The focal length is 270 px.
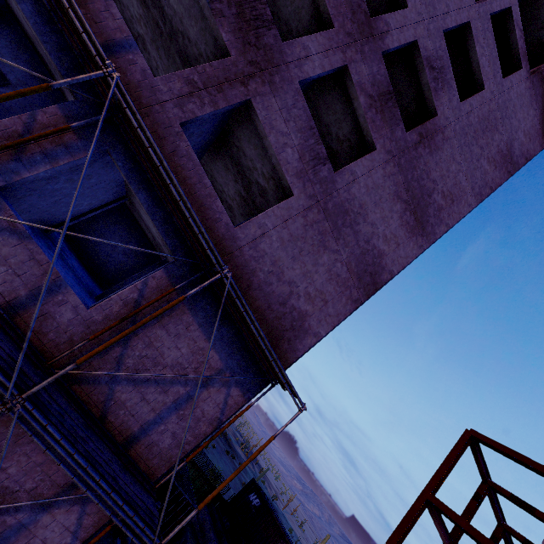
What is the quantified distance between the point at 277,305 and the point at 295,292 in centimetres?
73

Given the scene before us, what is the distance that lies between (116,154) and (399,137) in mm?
9689

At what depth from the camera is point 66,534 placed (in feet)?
20.1

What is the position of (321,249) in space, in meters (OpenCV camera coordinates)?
(1.63, -0.74, 8.94)

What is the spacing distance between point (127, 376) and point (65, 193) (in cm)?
643

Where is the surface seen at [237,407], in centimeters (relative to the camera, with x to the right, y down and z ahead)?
(-100, 392, 787)

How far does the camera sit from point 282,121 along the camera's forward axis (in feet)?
26.5

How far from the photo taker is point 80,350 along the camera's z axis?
608 cm

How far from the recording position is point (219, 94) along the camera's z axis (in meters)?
7.19

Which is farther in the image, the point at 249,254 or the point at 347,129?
the point at 347,129

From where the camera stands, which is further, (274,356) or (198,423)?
(198,423)

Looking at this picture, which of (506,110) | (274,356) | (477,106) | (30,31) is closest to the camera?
(274,356)

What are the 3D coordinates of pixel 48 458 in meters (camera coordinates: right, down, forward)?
(-4.85, 4.06, 5.92)

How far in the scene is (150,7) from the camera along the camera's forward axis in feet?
33.2

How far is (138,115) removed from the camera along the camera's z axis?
4828 millimetres

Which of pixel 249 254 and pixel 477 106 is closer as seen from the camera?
pixel 249 254

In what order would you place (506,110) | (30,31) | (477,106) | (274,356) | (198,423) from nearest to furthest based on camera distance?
(274,356) < (198,423) < (30,31) < (477,106) < (506,110)

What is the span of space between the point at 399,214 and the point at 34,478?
1293 centimetres

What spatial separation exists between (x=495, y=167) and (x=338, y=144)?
842 centimetres

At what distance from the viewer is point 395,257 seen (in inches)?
416

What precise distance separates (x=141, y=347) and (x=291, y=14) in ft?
41.5

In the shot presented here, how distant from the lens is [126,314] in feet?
21.2

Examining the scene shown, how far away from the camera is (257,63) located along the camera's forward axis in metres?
7.63
